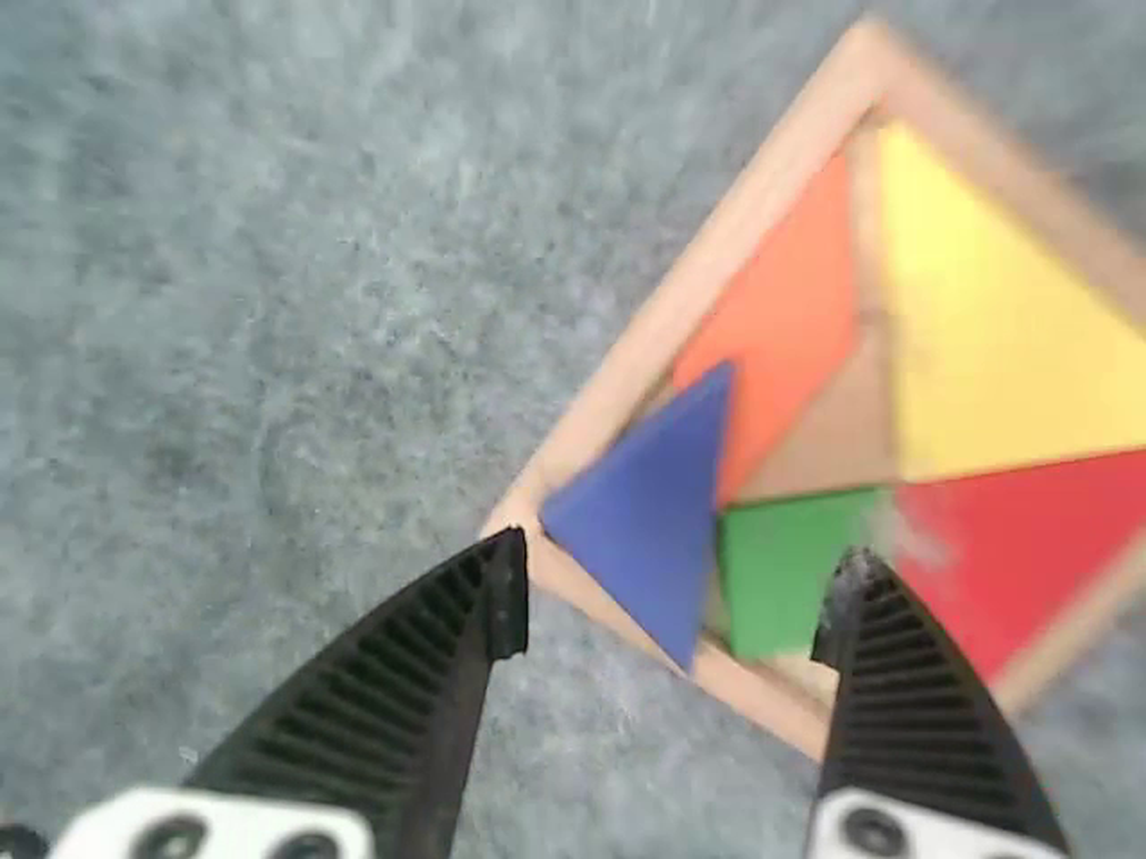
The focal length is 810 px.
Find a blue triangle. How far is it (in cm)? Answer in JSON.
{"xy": [634, 519], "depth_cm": 16.1}
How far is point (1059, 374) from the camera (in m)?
0.156
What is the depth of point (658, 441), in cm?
15.6
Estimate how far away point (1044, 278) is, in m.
0.150
